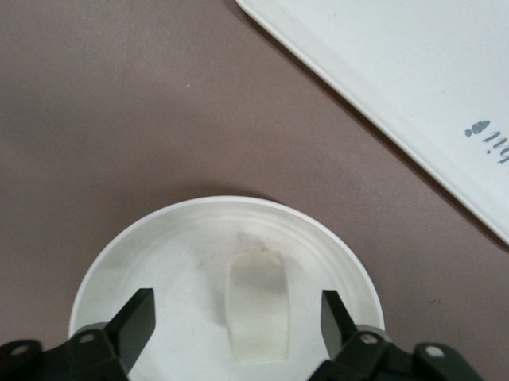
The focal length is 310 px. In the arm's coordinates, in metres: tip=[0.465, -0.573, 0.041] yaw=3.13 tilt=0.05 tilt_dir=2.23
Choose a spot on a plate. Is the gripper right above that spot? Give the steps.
Plate: pixel (177, 250)
Spot straight below the gripper: (238, 303)
Offset right in the image ≈ -0.040 m
Offset up in the image ≈ 0.021 m
Image right, in the arm's axes = (cos(yaw), sin(yaw)) = (cos(3.13), sin(3.13)) = (-1.000, 0.012)
Image up, in the arm's axes = (-sin(yaw), cos(yaw)) = (-0.012, -1.000)
Move = offset right × image right + offset up × image up = -0.040 × (-1.000, 0.012) + 0.021 × (-0.012, -1.000) = (0.040, -0.021) m
New position = tip + move = (0.465, -0.573) + (0.040, -0.021) = (0.505, -0.594) m
Distance to move = √(0.040² + (-0.021)²) = 0.045 m
Lined up (within 0.02 m)? 0.045 ≥ 0.02, so no
